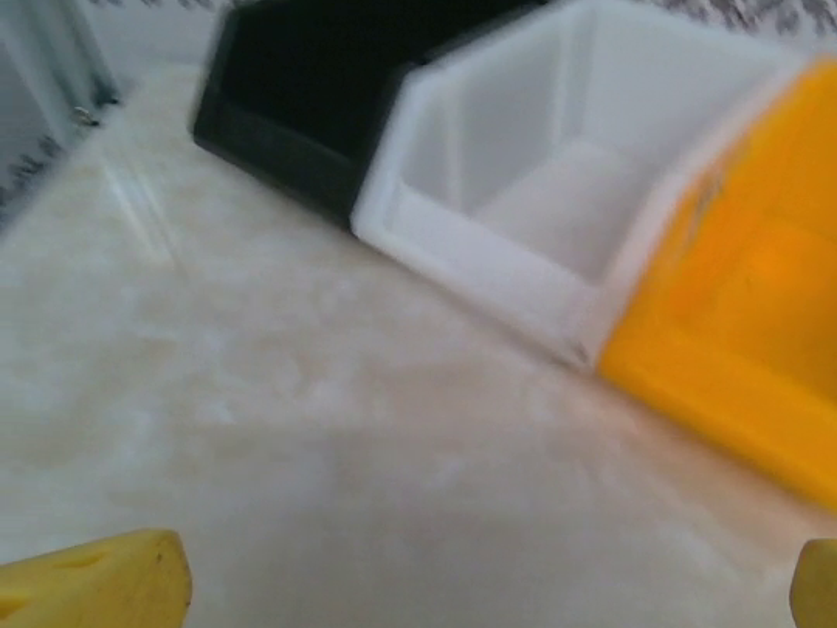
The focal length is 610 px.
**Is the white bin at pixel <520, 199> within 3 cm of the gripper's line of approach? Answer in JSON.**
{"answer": true}

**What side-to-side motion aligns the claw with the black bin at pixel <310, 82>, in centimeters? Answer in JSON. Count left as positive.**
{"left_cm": 9.9}

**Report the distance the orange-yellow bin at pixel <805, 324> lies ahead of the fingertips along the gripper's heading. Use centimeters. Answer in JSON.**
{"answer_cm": 17.8}

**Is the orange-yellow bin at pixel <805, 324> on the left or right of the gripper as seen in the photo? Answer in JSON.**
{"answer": "right"}

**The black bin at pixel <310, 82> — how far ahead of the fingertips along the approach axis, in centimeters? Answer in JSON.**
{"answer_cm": 29.3}

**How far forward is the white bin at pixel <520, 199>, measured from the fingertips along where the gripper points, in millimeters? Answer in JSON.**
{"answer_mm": 260}

